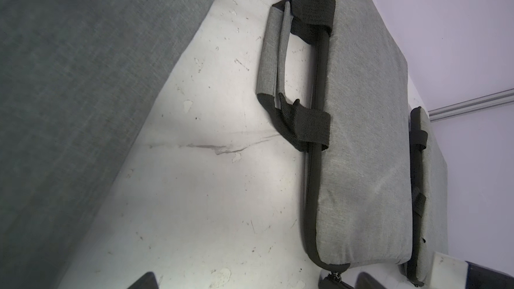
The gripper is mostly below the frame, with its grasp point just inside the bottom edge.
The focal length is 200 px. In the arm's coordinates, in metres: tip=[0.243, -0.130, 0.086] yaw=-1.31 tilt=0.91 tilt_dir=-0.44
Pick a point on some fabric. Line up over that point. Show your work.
Fabric: at (80, 61)
Where the gripper would land: (201, 257)
Offset right in the picture ≈ -0.079 m
Offset up in the picture ≈ 0.098 m
Picture right, in the arm's axes = (cos(yaw), sin(yaw)) = (cos(-1.31), sin(-1.31)) = (0.258, -0.966)
Picture up, in the arm's axes = (-sin(yaw), cos(yaw)) = (0.966, 0.258)
Move = offset right * picture right + offset up * picture up = -0.079 * (0.258, -0.966) + 0.098 * (0.966, 0.258) = (0.074, 0.102) m
Goal = tip + move = (0.243, -0.130) + (0.074, 0.102) = (0.317, -0.028) m
Distance to move = sqrt(0.074^2 + 0.102^2) = 0.126 m
Lined up to begin with (within 0.02 m)? 0.126 >= 0.02, so no
